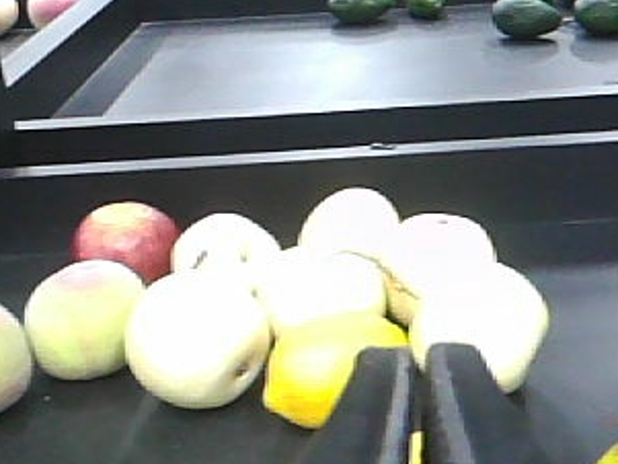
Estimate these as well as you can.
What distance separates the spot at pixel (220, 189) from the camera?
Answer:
33.2 in
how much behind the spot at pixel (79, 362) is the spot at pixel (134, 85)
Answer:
24.9 in
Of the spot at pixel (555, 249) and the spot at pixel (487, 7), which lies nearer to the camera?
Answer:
the spot at pixel (555, 249)
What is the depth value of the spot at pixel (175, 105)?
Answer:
47.7 in
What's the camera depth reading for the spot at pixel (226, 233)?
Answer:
28.1 in
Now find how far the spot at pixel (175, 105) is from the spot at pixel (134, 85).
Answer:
4.7 in
